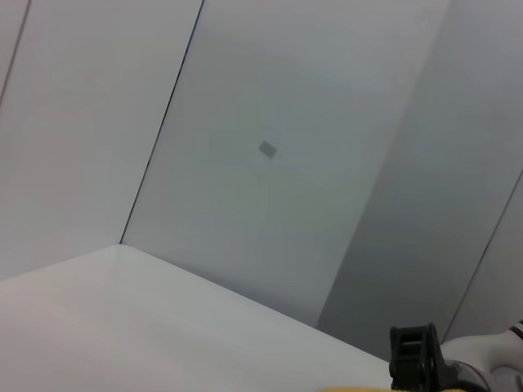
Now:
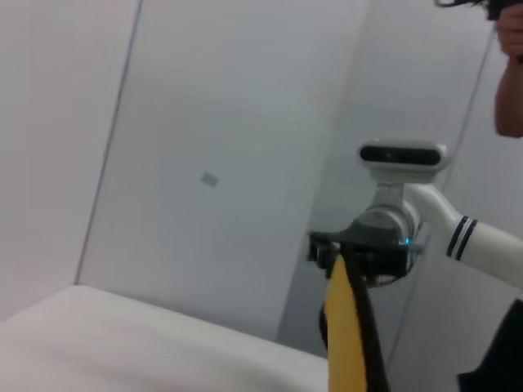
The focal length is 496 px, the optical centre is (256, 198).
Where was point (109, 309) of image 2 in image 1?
[152, 271]
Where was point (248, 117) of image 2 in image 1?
[314, 85]
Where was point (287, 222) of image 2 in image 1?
[344, 202]
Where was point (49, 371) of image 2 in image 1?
[88, 322]
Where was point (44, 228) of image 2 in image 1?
[96, 180]
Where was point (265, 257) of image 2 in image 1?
[317, 237]
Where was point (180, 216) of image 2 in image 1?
[232, 185]
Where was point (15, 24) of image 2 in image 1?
out of view
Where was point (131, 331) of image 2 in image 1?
[172, 295]
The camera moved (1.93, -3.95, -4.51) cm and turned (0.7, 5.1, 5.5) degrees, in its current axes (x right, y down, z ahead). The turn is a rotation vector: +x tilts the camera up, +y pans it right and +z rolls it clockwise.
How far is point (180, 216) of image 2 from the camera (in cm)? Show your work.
Match in image 1: (232, 185)
Lens distortion: small
Without the rotation = (232, 185) rotated by (-0.7, -5.1, -5.5) degrees = (187, 195)
Parallax in y = 195 - 216 = -21 px
Pixels from centre = 195 - 198 = -3 px
Depth = (focal length * move down - pixels from centre * move ahead) / parallax = (496 * (-3.95) - (-3) * (-4.51)) / (-21) = (-1959.2 - 13.53) / (-21) = -1972.73 / (-21) = 93.9 cm
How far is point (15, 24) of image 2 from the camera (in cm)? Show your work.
Match in image 1: out of view, so can't triangulate
Depth ≈ 59.0 cm
